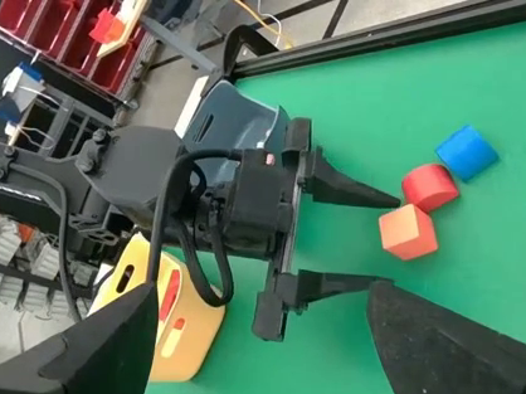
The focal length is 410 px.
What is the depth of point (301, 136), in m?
0.33
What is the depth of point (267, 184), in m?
0.27
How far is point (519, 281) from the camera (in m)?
0.26
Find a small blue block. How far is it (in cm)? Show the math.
Position in the image: (467, 155)
Edges: (452, 136), (480, 170)
Size in the image = sqrt((480 - 452)^2 + (170 - 136)^2) = 44 px
Physical size ≈ 3.3 cm
Depth = focal length * physical size / size in the image = 410 * 3.3 / 44 = 30.8 cm
